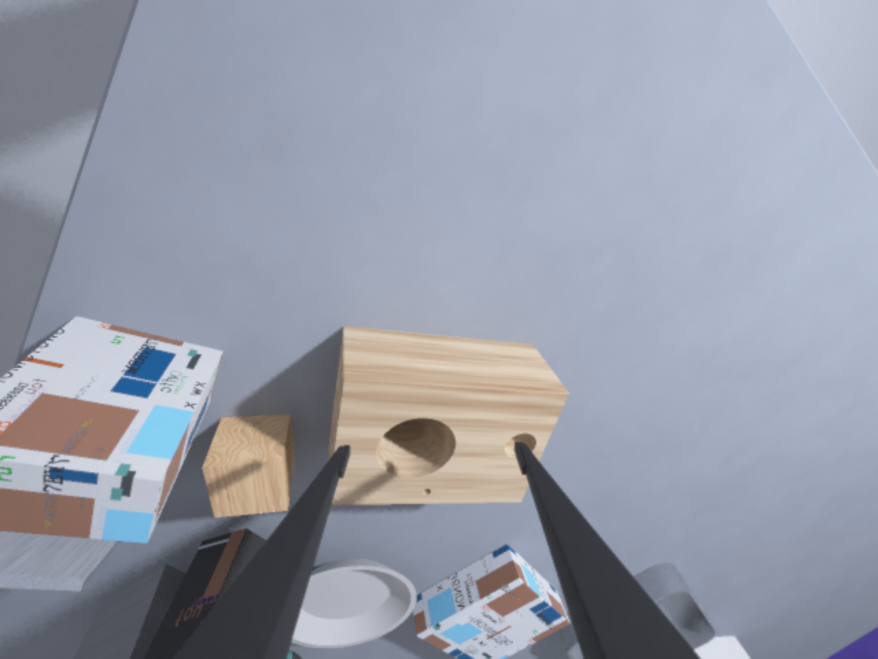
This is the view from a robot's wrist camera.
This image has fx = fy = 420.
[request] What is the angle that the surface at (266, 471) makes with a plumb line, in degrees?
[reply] roughly 90 degrees
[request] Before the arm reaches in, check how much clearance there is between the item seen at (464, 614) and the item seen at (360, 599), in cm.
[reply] roughly 0.8 centimetres
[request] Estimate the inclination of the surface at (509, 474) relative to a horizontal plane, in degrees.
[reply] roughly 0 degrees
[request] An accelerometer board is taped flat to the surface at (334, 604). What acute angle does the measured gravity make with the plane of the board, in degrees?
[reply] roughly 90 degrees
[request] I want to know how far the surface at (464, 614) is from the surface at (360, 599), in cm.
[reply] roughly 9.1 centimetres
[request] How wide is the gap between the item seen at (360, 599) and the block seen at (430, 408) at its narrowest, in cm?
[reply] roughly 10.8 centimetres
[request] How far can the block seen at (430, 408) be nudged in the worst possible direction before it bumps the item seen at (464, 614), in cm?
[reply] roughly 12.4 centimetres
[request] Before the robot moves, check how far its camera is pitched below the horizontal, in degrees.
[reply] roughly 59 degrees
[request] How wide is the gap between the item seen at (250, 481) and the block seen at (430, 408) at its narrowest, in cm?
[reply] roughly 2.3 centimetres
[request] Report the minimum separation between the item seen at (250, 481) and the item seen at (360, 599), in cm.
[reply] roughly 9.8 centimetres
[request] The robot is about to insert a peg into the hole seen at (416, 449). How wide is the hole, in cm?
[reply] roughly 4.3 centimetres
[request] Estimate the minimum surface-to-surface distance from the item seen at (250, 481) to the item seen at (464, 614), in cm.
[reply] roughly 20.0 centimetres
